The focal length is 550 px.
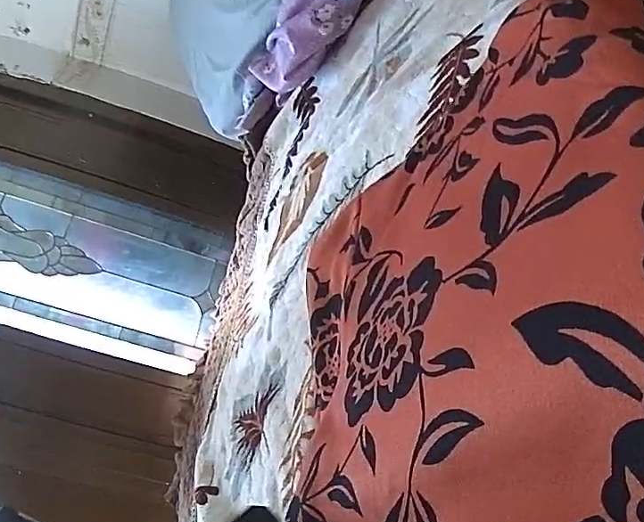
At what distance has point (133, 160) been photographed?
1.247 meters

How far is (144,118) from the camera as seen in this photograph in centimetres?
127.8

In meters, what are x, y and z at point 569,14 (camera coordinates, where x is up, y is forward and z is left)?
(0.109, 0.197, -0.094)

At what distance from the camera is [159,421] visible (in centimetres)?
106.5

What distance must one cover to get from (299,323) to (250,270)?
289 millimetres

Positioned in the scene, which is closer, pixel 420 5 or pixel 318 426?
pixel 318 426

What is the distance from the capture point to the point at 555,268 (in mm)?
145

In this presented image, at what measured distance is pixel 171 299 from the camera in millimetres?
1203

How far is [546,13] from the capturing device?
211 millimetres

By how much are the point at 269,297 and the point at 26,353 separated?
0.689 meters

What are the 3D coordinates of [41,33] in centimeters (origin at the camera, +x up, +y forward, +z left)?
(59.4, 115.9, 72.1)

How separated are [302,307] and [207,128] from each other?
38.21 inches

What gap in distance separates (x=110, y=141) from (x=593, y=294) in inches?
50.77

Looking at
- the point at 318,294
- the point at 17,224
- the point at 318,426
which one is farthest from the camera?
the point at 17,224

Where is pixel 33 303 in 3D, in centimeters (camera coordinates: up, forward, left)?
(-5.5, 104.4, 61.6)

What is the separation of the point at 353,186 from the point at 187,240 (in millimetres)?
839

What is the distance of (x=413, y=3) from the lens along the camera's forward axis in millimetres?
562

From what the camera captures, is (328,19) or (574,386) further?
(328,19)

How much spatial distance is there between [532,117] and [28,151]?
4.080ft

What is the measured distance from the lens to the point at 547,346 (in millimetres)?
136

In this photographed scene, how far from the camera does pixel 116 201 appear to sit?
1.200 m

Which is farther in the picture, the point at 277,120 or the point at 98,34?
the point at 98,34

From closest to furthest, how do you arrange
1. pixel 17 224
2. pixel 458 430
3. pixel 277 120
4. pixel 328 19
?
pixel 458 430, pixel 328 19, pixel 277 120, pixel 17 224
